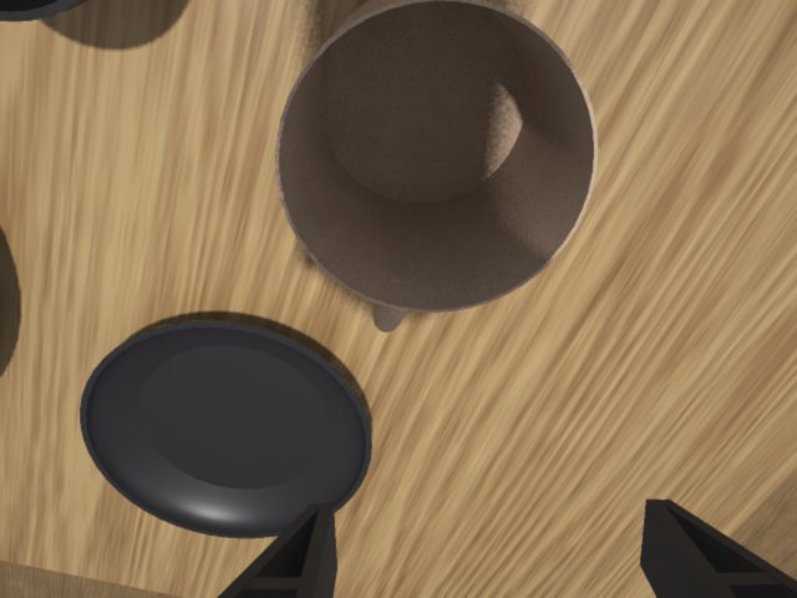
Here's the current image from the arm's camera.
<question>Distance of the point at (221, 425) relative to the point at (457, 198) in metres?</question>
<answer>0.205m</answer>
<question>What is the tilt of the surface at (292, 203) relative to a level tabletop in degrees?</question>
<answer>89 deg</answer>
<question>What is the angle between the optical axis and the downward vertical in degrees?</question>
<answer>30 deg</answer>
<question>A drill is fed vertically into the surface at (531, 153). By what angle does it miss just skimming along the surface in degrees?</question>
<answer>0 deg</answer>
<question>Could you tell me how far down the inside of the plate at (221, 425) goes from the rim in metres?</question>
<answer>0.018m</answer>
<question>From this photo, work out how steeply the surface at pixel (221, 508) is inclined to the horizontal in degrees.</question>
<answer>31 deg</answer>
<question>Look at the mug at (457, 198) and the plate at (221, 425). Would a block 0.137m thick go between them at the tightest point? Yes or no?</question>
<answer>no</answer>
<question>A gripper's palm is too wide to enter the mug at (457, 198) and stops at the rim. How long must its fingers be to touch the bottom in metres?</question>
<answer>0.103m</answer>
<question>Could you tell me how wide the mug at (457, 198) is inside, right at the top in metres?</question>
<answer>0.095m</answer>
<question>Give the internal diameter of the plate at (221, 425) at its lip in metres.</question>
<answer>0.164m</answer>
